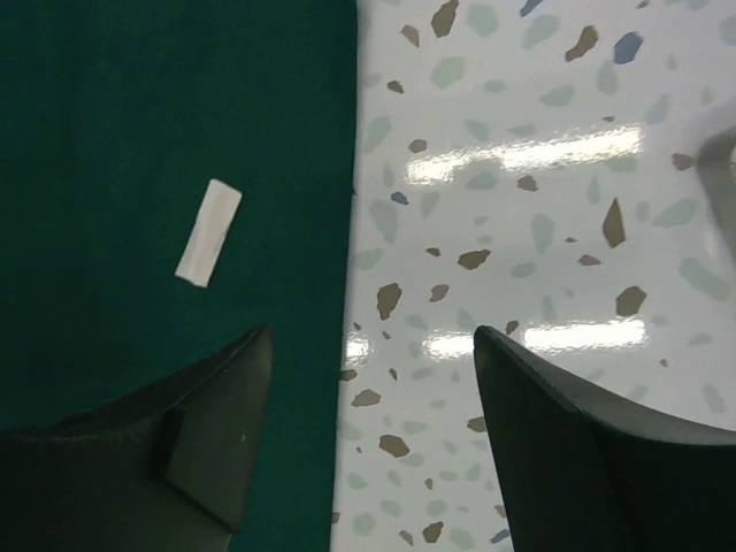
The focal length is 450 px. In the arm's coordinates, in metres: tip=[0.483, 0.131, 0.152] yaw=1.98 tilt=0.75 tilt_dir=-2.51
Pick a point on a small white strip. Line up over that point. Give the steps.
Small white strip: at (221, 201)
Where the gripper would land: (420, 281)
Error right in the picture ~ -0.128 m
Error up in the picture ~ 0.048 m
Picture right, in the arm's axes = (cos(yaw), sin(yaw)) = (cos(1.98), sin(1.98)) = (-0.398, 0.917)
Picture up, in the arm's axes = (-sin(yaw), cos(yaw)) = (-0.917, -0.398)
Move = error right * picture right + error up * picture up = -0.128 * (-0.398, 0.917) + 0.048 * (-0.917, -0.398) = (0.007, -0.136) m
Goal = tip + move = (0.483, 0.131) + (0.007, -0.136) = (0.490, -0.005) m
Distance to move = sqrt(0.007**2 + (-0.136)**2) = 0.136 m
Lined up to begin with (within 0.02 m)? 0.136 >= 0.02, so no
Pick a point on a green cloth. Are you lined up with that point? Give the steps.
Green cloth: at (139, 100)
Where the gripper would land: (420, 281)
Error right in the picture ~ -0.179 m
Error up in the picture ~ 0.113 m
Picture right, in the arm's axes = (cos(yaw), sin(yaw)) = (cos(1.98), sin(1.98)) = (-0.398, 0.917)
Picture up, in the arm's axes = (-sin(yaw), cos(yaw)) = (-0.917, -0.398)
Move = error right * picture right + error up * picture up = -0.179 * (-0.398, 0.917) + 0.113 * (-0.917, -0.398) = (-0.032, -0.209) m
Goal = tip + move = (0.483, 0.131) + (-0.032, -0.209) = (0.451, -0.078) m
Distance to move = sqrt((-0.032)**2 + (-0.209)**2) = 0.211 m
Lined up (within 0.02 m)? 0.211 >= 0.02, so no
